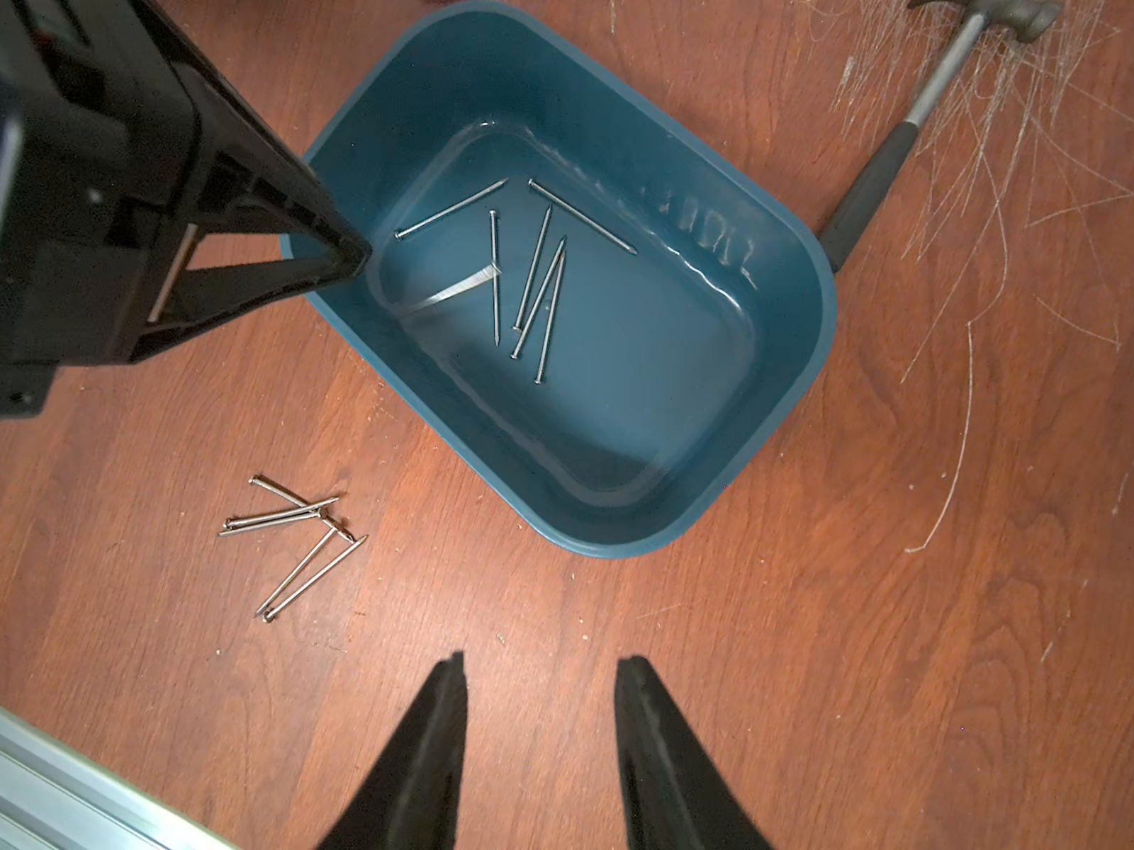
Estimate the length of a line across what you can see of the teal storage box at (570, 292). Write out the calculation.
Actual size ≈ 24.1 cm
Edges: (347, 102), (758, 452)
Apparent size = √((758 − 347)² + (452 − 102)²) = 540 px
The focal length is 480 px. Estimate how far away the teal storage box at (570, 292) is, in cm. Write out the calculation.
Depth = focal length × actual size / apparent size = 480 × 24.1 / 540 = 21.4 cm
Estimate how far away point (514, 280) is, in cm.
27.0
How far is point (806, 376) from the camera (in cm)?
18.5
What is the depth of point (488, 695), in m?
0.255
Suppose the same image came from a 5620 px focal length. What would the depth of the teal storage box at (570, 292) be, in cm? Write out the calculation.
Depth = focal length × actual size / apparent size = 5620 × 24.1 / 540 = 250.8 cm
